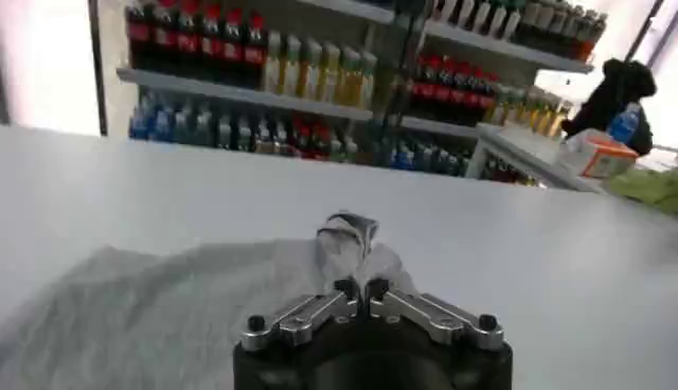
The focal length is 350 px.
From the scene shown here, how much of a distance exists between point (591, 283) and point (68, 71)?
6.852 ft

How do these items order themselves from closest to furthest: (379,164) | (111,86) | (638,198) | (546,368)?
(546,368)
(638,198)
(111,86)
(379,164)

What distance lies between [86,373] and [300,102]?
116.1cm

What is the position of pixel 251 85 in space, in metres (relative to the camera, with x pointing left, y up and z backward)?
(0.316, 0.407, -1.246)

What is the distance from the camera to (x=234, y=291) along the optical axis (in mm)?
293

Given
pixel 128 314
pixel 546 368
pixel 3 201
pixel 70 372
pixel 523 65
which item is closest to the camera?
pixel 70 372

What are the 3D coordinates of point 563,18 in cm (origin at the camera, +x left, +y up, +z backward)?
(-92.7, 75.2, -144.0)

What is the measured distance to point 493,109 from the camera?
1.526m

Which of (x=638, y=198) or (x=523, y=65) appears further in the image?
(x=523, y=65)

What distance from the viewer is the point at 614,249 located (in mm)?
565

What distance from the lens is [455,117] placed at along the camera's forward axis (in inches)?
59.39

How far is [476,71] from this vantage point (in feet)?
4.797

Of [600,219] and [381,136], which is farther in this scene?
[381,136]

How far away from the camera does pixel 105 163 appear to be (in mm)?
443

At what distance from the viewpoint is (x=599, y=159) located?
96.1 cm

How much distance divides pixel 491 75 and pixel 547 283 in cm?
129.7

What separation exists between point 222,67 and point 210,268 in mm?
1086

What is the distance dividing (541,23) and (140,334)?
1734 millimetres

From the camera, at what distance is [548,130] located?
5.303ft

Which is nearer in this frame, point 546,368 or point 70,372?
point 70,372

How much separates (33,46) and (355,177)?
180.2cm

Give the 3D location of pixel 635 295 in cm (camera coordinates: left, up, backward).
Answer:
(-38.2, -12.4, -44.8)

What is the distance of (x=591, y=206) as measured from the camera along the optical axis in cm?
73.9
